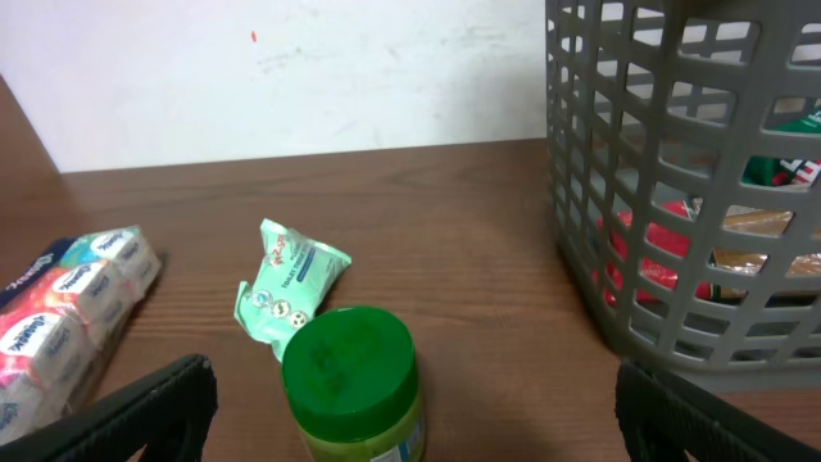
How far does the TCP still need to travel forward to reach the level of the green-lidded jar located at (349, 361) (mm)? Approx. 84 mm
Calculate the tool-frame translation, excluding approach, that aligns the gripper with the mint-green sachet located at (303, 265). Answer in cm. Left: 9 cm / down: 10 cm
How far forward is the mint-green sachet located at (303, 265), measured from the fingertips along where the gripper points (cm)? Approx. 22 cm
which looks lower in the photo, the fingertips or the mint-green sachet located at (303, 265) The fingertips
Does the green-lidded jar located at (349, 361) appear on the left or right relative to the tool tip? Left
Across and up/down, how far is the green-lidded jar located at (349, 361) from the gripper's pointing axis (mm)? Left: 30 mm / down: 74 mm
